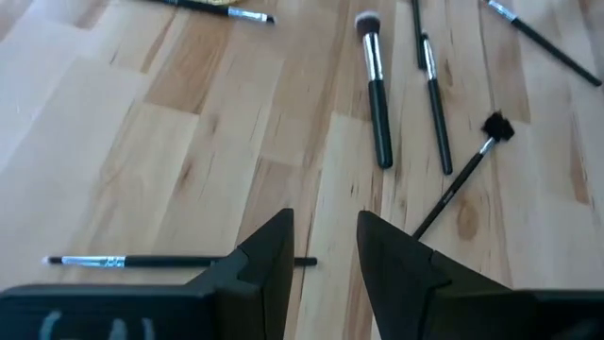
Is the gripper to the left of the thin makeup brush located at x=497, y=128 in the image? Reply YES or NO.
YES.

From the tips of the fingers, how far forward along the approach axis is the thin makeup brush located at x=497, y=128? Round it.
Around 15 centimeters.

